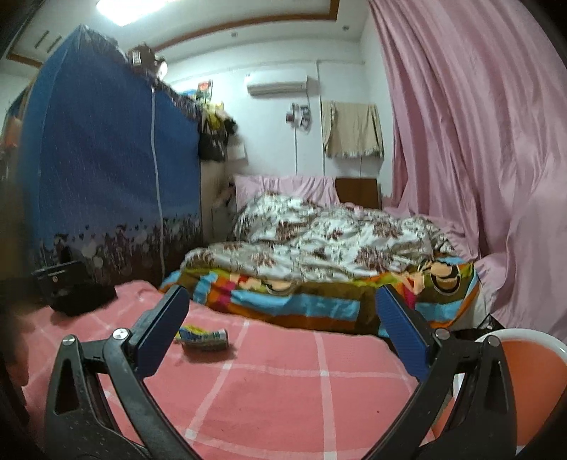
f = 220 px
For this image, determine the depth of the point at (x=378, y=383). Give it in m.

0.170 m

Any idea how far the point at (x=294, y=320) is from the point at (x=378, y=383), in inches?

16.9 in

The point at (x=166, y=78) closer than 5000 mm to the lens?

yes

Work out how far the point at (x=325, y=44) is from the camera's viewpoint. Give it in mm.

2383 mm

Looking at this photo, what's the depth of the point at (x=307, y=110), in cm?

252.6 cm

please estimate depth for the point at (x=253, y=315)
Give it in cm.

59.4 cm

